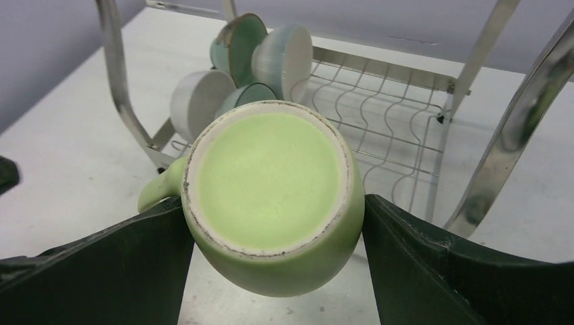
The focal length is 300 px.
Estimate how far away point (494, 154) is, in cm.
21.1
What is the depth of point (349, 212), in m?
0.09
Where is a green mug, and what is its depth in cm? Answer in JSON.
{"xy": [266, 182], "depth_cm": 9.5}
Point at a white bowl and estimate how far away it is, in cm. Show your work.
Position in the image: (281, 59)
Edges: (275, 93), (289, 25)
Size in pixels = sqrt((289 - 275)**2 + (93 - 25)**2) = 69 px
Actual size ~ 9.3 cm
Depth = focal length * actual size / size in pixels = 300 * 9.3 / 69 = 40.4 cm
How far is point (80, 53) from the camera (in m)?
0.66
